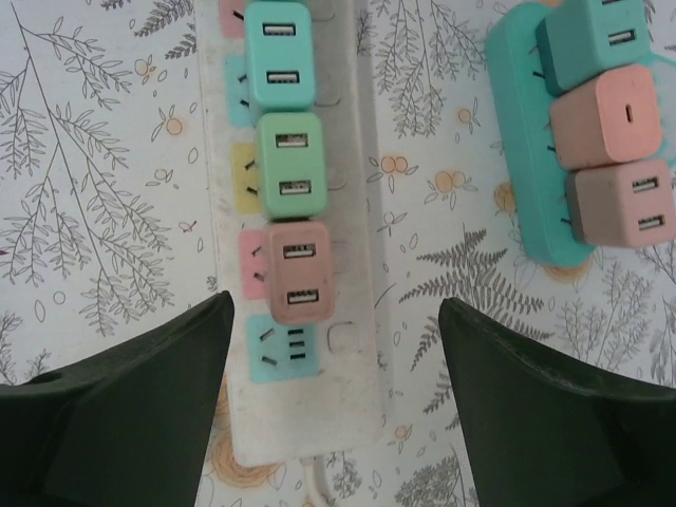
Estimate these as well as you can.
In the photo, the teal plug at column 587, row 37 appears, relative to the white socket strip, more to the right.
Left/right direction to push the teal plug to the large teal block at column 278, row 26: left.
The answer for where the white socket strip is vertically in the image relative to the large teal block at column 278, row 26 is down.
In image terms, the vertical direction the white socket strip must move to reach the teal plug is up.
